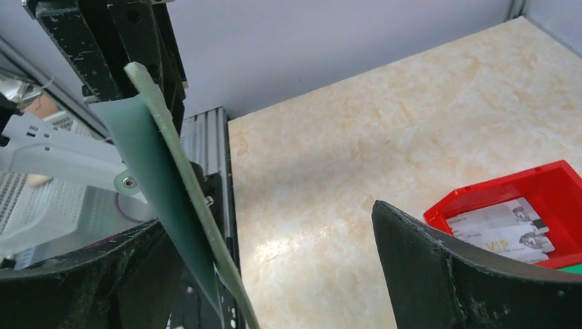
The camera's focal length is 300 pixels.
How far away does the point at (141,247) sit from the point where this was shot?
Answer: Around 10 centimeters.
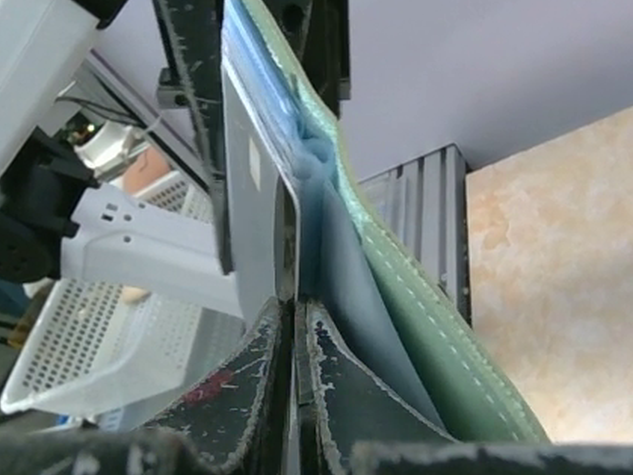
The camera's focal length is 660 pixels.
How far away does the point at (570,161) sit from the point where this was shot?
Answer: Around 65 centimeters.
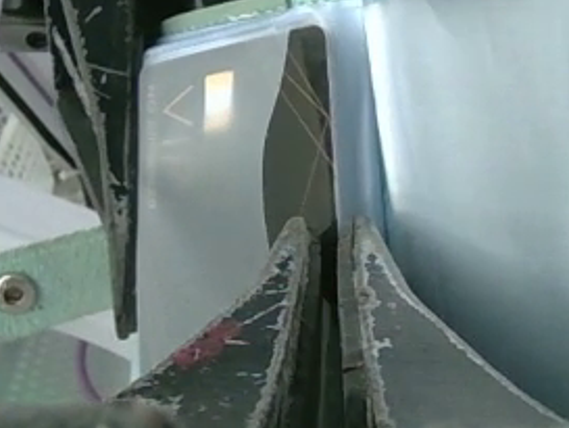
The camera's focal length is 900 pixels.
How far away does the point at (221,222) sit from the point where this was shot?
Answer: Around 16 centimeters.
